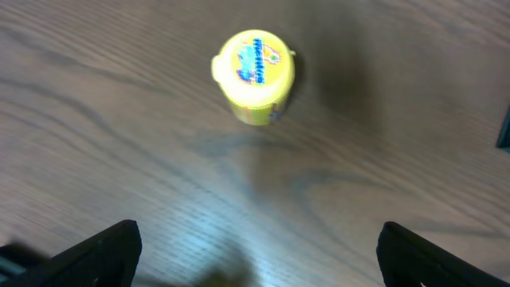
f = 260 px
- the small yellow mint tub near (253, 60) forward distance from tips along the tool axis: 11.4 cm
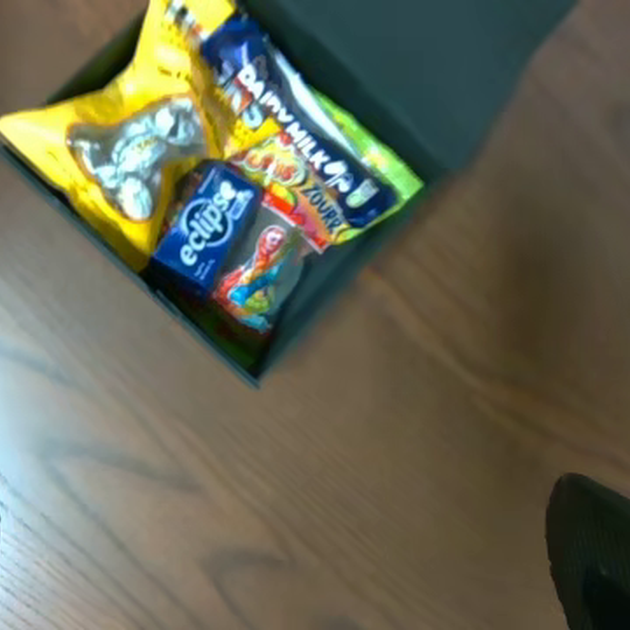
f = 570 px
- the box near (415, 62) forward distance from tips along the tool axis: 32.7 cm
